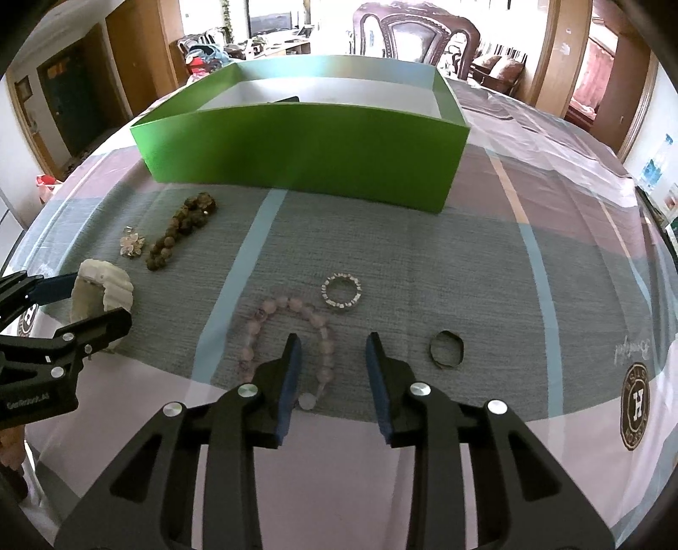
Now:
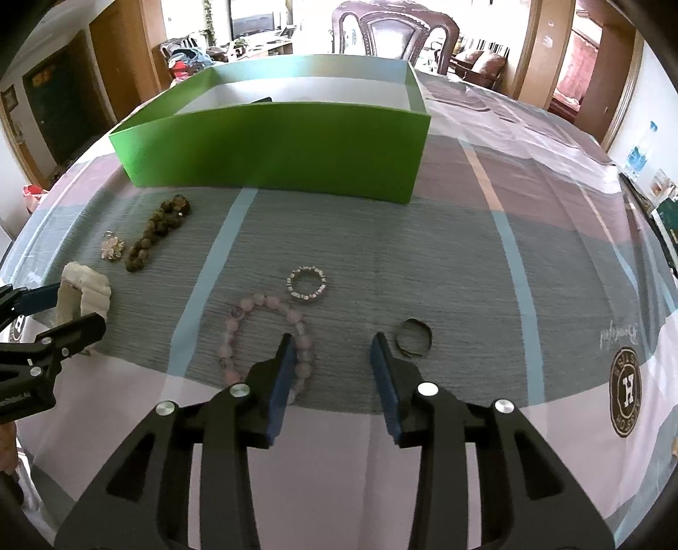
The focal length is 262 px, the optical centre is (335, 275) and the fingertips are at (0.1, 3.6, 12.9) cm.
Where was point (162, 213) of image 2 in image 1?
[186, 210]
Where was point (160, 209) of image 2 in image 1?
[184, 206]
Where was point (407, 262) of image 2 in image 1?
[439, 272]
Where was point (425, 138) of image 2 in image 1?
[462, 147]
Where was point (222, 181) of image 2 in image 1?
[248, 180]
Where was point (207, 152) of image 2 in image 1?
[235, 149]
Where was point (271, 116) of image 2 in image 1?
[299, 116]
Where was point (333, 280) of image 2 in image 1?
[367, 289]
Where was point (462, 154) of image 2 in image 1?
[489, 163]
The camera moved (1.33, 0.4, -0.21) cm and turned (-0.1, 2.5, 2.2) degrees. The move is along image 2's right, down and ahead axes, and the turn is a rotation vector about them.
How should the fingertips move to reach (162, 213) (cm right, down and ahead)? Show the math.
Same point in image 1: (186, 210)
Lens distortion: too large to triangulate
Depth ≈ 17.3 cm
Right of the camera ≈ -13.9 cm
Down from the camera ≈ -5.1 cm
From the fingertips = (right, down, depth) - fingertips = (-13.9, -5.1, 17.3) - (0.1, 3.6, 12.9) = (-14.0, -8.7, 4.4) cm
Is that point where the fingertips would close? no
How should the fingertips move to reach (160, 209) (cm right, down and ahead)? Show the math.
Same point in image 1: (184, 206)
Lens distortion: too large to triangulate
Depth ≈ 17.4 cm
Right of the camera ≈ -14.3 cm
Down from the camera ≈ -5.5 cm
From the fingertips = (right, down, depth) - fingertips = (-14.3, -5.5, 17.4) - (0.1, 3.6, 12.9) = (-14.4, -9.1, 4.5) cm
Is that point where the fingertips would close? no
